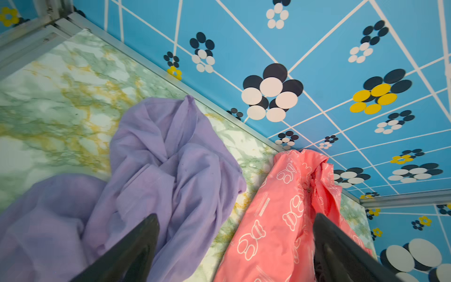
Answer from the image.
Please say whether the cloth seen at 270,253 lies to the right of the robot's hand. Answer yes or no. Yes
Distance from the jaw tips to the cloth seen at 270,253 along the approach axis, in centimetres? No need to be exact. 12 cm
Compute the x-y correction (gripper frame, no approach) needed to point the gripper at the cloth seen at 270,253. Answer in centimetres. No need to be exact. Right: 7 cm, down: 26 cm
